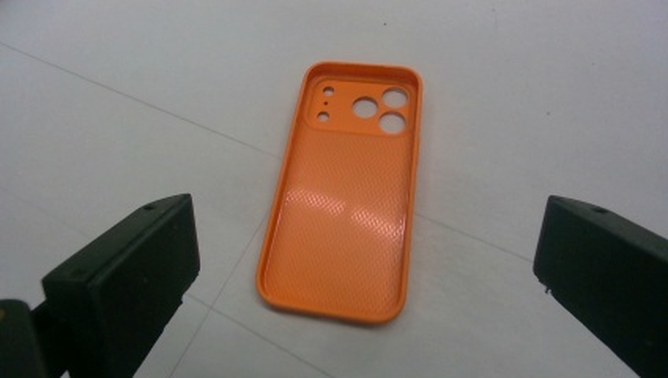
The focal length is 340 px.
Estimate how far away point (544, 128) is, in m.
0.208
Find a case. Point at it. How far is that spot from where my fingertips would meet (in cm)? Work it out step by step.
Where the fingertips would meet: pixel (360, 208), depth ≈ 11.2 cm
Case: pixel (347, 213), depth ≈ 19.4 cm
Forward = object depth - fingertip depth = 19.4 - 11.2 = 8.2 cm
Right of the fingertips ≈ -0.1 cm
Down from the fingertips ≈ 0.8 cm
Straight-line distance = √(forward² + right² + down²) = √(8.2² + (-0.1)² + 0.8²) = 8.2 cm
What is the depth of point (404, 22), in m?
0.253
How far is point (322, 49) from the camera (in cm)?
24.8
